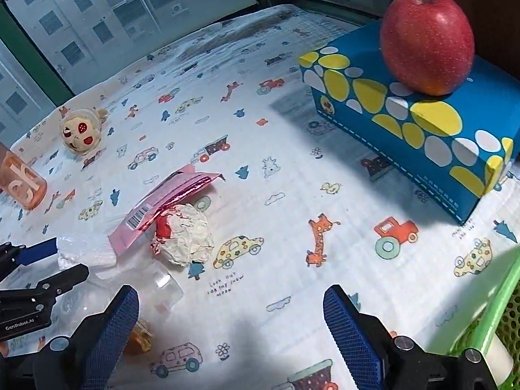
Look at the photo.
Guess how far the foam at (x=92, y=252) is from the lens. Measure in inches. Its depth is about 9.9 inches.
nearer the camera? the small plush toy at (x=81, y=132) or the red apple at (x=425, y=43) The red apple is in front.
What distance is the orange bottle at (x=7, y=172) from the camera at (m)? About 0.381 metres.
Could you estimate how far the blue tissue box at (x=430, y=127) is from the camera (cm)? About 15.0 centimetres.
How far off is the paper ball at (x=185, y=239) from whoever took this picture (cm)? The camera is 23.9 centimetres from the paper ball at (x=185, y=239).
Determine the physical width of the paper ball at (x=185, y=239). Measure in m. 0.051 metres or so.
